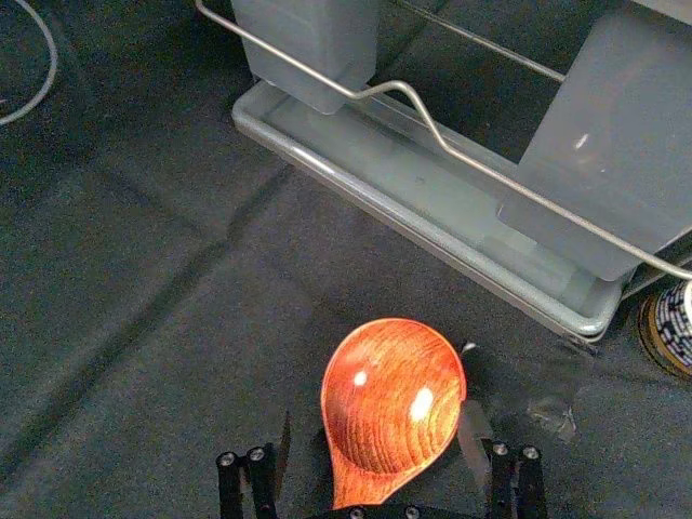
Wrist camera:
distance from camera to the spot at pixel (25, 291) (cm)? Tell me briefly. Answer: Measured from the camera, the spot at pixel (25, 291) is 22.9 cm away.
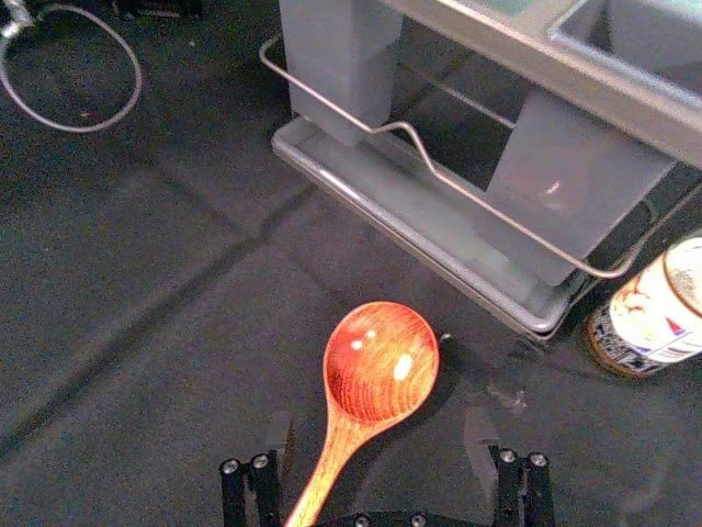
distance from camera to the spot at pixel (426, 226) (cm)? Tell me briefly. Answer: Measured from the camera, the spot at pixel (426, 226) is 29.3 cm away.
